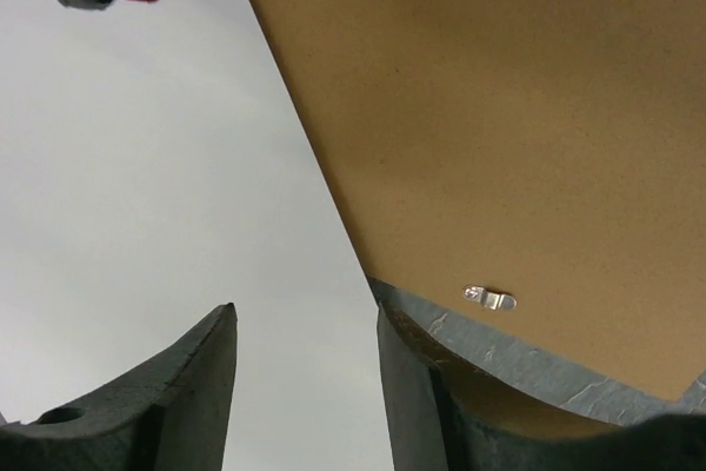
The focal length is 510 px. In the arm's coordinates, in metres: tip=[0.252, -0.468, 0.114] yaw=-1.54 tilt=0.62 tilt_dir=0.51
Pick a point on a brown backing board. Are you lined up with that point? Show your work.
Brown backing board: pixel (553, 112)
Going straight down, the gripper lands at: (371, 231)
Gap right in the image ≈ 0.068 m
Gap up in the image ≈ 0.053 m
Image right, in the arm's axes = (cos(yaw), sin(yaw)) = (cos(-1.54), sin(-1.54)) = (0.031, -1.000)
Image up, in the arm's axes = (-sin(yaw), cos(yaw)) = (1.000, 0.031)
Move = gap right × image right + gap up × image up = 0.068 × (0.031, -1.000) + 0.053 × (1.000, 0.031) = (0.055, -0.066) m
New position = tip + move = (0.252, -0.468) + (0.055, -0.066) = (0.307, -0.534) m
Distance to move = √(0.055² + (-0.066)²) = 0.086 m
Lined up (within 0.02 m)? 0.086 ≥ 0.02, so no
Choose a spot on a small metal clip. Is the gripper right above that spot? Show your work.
Small metal clip: pixel (494, 300)
Going straight down, the gripper lands at: (371, 231)
Gap right in the image ≈ 0.056 m
Gap up in the image ≈ -0.030 m
Image right, in the arm's axes = (cos(yaw), sin(yaw)) = (cos(-1.54), sin(-1.54)) = (0.031, -1.000)
Image up, in the arm's axes = (-sin(yaw), cos(yaw)) = (1.000, 0.031)
Move = gap right × image right + gap up × image up = 0.056 × (0.031, -1.000) + (-0.030) × (1.000, 0.031) = (-0.028, -0.057) m
New position = tip + move = (0.252, -0.468) + (-0.028, -0.057) = (0.224, -0.525) m
Distance to move = √((-0.028)² + (-0.057)²) = 0.064 m
Lined up (within 0.02 m)? 0.064 ≥ 0.02, so no
